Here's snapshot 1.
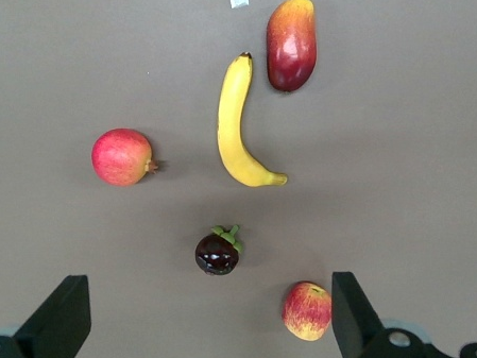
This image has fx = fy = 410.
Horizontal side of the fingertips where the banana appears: right
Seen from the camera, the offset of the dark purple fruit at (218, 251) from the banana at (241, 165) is 3.2 centimetres to the left, 11.8 centimetres down and 0.4 centimetres forward.
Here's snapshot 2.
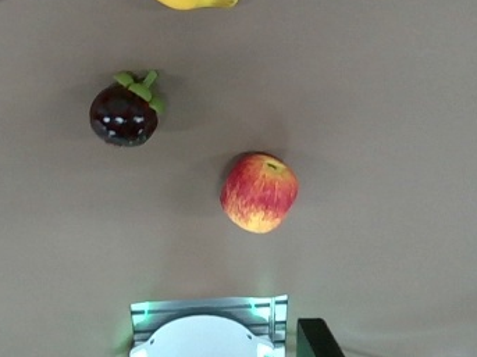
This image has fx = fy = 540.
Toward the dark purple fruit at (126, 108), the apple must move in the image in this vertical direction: up.
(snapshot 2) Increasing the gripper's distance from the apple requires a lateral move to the left.
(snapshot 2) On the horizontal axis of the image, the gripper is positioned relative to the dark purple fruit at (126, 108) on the right.
